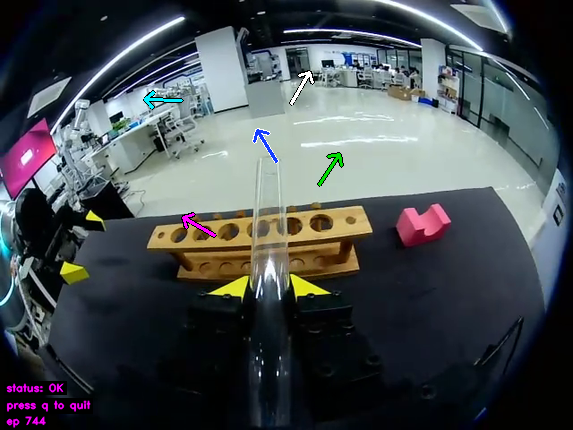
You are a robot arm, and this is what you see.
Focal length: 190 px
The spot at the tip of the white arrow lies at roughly 5.19 metres from the camera.
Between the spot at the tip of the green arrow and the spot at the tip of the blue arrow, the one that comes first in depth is the spot at the tip of the green arrow.
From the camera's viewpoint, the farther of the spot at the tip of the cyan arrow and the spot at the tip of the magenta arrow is the spot at the tip of the cyan arrow.
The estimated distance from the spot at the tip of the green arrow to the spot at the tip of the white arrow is 5.19 metres.
